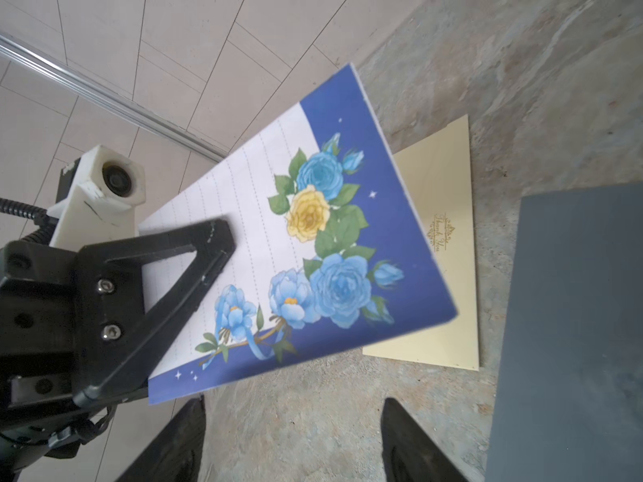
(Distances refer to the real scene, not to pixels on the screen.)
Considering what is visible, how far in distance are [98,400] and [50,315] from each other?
0.133 ft

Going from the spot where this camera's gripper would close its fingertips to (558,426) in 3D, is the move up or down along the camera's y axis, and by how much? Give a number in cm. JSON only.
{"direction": "down", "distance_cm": 4.5}

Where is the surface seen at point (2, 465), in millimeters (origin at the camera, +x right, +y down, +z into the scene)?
(-186, 122, 125)

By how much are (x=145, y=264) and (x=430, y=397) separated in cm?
23.3

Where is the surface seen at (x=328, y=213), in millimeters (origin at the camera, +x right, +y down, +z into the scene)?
(1, -8, 94)

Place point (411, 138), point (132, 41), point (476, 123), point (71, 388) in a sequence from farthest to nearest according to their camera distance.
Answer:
point (132, 41) > point (411, 138) > point (476, 123) > point (71, 388)

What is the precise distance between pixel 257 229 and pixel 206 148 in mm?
739

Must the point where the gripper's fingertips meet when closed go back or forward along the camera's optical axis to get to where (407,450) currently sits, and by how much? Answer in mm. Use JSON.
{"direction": "back", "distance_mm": 20}

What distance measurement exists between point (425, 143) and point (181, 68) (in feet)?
1.687

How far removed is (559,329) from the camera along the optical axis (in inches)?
7.37

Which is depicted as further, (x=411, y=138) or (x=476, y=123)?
(x=411, y=138)

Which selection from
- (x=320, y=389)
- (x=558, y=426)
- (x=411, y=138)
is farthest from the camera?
(x=411, y=138)

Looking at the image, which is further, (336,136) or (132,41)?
(132,41)

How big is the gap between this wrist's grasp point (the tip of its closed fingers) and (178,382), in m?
0.046

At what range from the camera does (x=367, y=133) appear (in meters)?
0.093

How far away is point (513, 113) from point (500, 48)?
0.074 m

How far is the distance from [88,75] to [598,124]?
33.08 inches

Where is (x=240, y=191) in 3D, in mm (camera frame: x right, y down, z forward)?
(-35, -19, 113)

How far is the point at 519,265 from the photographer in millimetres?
215

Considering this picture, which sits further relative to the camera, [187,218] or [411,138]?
[411,138]

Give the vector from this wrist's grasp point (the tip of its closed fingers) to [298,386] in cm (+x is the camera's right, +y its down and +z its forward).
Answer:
(-1.9, 12.7, 26.2)

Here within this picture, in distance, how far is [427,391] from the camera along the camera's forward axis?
23.2cm

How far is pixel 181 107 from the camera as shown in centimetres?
63.8

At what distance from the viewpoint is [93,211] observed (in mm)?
148

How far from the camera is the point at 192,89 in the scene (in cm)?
58.9

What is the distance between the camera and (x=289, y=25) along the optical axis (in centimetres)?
46.6

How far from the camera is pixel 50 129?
0.539m
